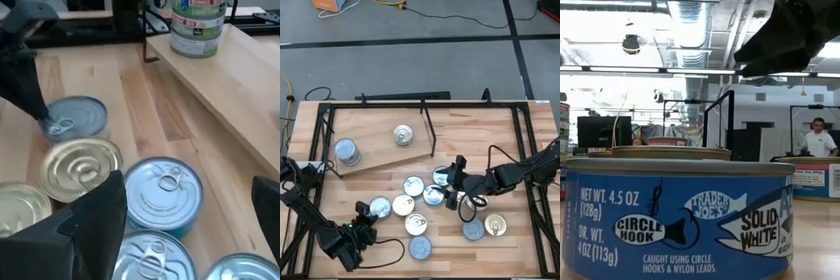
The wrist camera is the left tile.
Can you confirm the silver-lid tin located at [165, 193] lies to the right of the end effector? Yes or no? no
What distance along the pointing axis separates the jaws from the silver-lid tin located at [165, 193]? 128 millimeters
